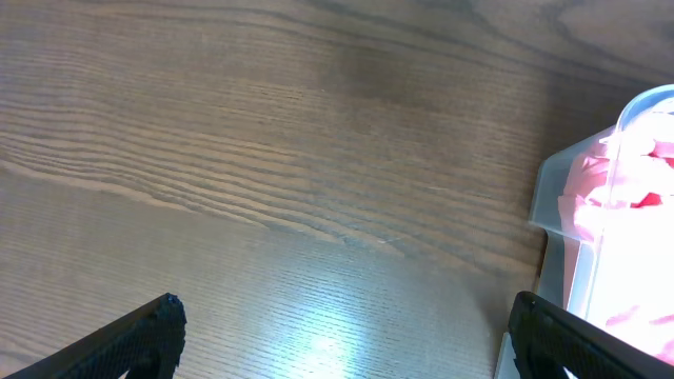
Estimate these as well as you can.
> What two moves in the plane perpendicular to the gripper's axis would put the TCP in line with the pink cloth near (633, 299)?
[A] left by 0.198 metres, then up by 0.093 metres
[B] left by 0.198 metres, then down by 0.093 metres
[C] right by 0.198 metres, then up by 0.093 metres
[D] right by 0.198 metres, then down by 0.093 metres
[D] right by 0.198 metres, then down by 0.093 metres
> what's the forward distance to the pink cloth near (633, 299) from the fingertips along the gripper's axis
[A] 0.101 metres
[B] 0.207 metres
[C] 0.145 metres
[A] 0.101 metres
